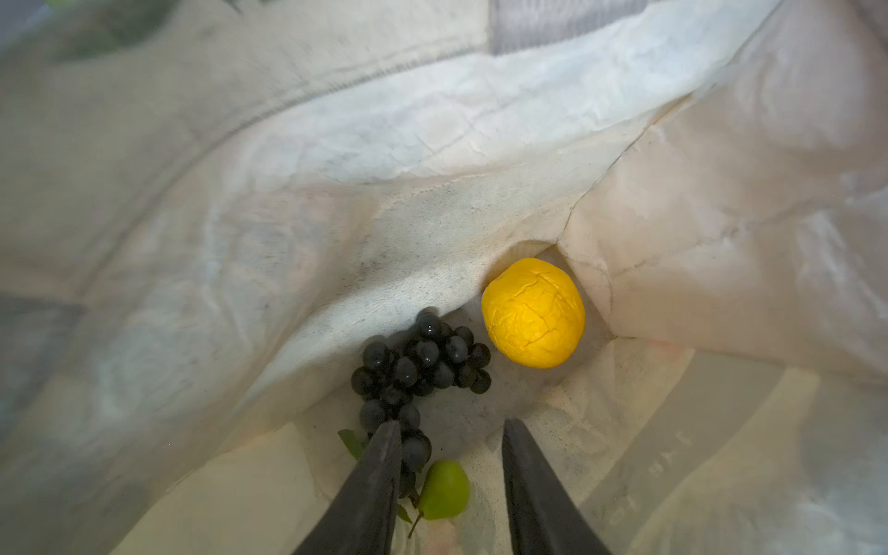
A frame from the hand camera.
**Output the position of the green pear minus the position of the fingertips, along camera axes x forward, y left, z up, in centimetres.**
[12.1, 0.2, -9.6]

